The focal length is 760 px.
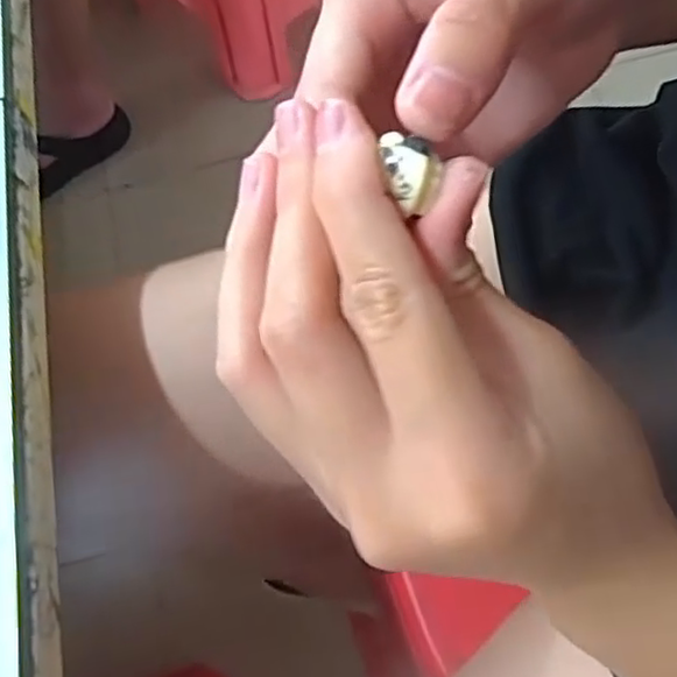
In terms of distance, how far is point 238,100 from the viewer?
48.08 inches

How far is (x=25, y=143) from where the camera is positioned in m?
0.32

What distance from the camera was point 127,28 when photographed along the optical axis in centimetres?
115.6

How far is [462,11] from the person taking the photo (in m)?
0.15

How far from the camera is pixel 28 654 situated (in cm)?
24.5

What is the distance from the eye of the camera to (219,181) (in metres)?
1.17

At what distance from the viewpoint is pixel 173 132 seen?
119.5cm

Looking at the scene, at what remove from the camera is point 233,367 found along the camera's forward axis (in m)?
0.17

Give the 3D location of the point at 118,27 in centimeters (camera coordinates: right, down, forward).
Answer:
(-33.9, -47.9, 115.0)

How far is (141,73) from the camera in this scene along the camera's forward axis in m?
1.18
